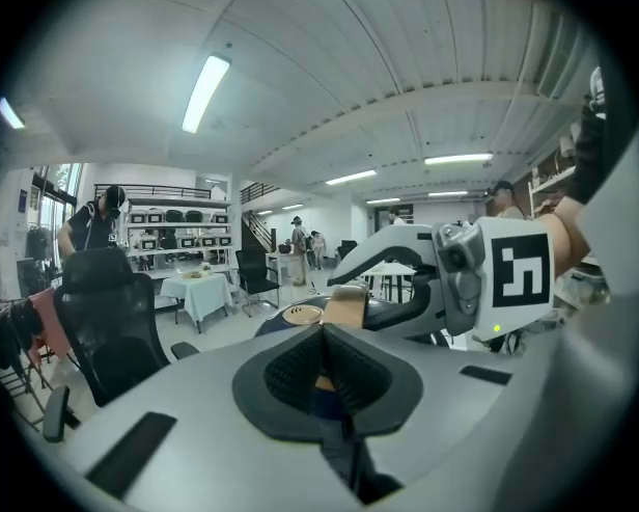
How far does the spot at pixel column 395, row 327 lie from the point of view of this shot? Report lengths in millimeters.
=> 130 mm
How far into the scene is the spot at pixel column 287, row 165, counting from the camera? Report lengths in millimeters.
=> 3305 mm
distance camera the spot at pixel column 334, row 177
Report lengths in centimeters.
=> 403.5 cm
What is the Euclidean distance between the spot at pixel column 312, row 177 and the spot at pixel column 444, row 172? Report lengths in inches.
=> 142.7 in
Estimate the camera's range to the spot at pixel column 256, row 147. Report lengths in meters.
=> 2.474 m
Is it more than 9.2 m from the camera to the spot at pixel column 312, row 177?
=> No
